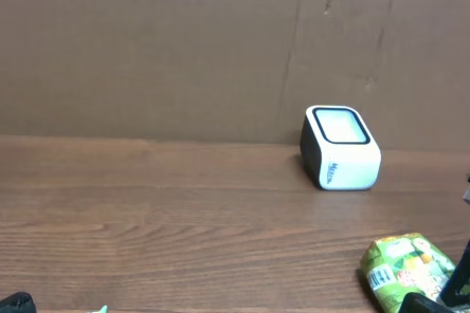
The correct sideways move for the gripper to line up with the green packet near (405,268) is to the right.
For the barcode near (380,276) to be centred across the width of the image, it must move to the left.
